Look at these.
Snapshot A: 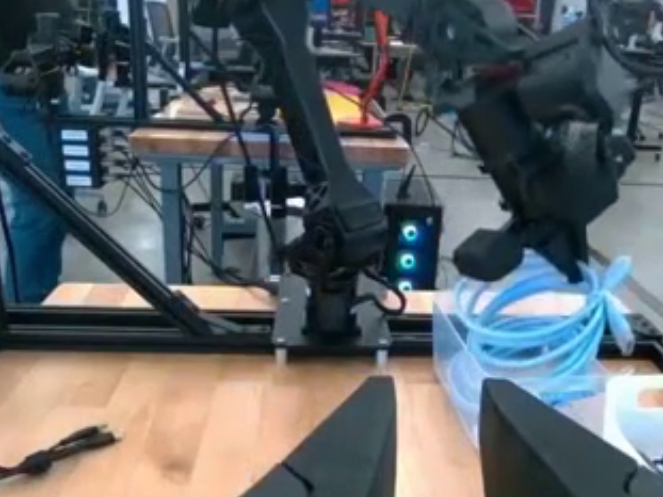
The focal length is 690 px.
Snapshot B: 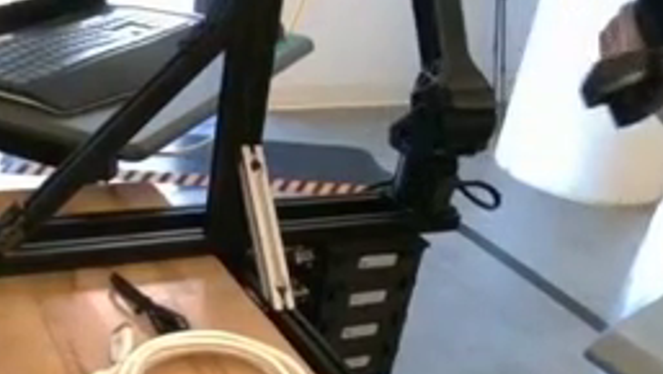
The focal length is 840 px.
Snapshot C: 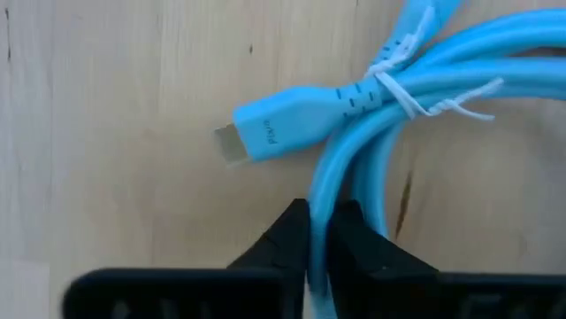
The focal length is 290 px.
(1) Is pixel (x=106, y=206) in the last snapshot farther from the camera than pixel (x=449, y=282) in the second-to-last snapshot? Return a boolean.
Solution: false
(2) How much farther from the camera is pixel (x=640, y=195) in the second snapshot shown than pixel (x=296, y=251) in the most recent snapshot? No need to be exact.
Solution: 358 centimetres
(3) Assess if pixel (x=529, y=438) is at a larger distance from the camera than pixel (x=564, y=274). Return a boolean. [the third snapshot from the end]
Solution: false
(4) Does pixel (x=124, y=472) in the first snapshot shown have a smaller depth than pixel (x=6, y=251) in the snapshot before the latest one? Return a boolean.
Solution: true
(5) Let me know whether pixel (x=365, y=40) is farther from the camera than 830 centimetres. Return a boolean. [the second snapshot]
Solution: false
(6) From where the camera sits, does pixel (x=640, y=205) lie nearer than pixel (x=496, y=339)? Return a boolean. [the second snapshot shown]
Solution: false
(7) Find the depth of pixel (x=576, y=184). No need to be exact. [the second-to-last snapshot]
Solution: about 358 centimetres
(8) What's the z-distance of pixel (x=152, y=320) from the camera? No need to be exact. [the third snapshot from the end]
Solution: about 77 centimetres
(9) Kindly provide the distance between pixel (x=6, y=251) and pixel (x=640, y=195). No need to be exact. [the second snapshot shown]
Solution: about 333 centimetres
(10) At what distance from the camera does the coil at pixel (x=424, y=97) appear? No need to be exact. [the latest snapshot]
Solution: about 9 centimetres
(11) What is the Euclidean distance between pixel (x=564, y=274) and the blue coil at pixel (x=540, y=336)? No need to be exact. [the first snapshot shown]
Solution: about 6 centimetres
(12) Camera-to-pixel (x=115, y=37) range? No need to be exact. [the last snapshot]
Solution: about 11 centimetres
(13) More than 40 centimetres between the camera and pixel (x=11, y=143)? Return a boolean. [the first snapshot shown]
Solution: true
